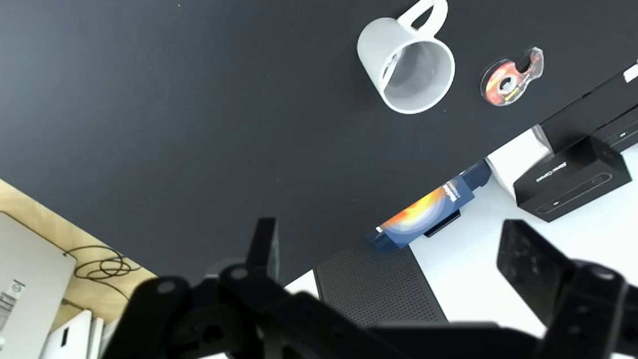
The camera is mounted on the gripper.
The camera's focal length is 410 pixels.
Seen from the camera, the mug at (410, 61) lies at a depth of 21.8 in.
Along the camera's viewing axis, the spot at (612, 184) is 34.4 in out.
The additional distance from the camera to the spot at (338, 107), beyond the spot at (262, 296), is 19.5 in.
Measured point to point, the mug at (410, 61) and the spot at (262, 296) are 20.0 in apart.
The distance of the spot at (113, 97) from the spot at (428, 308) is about 33.0 in.
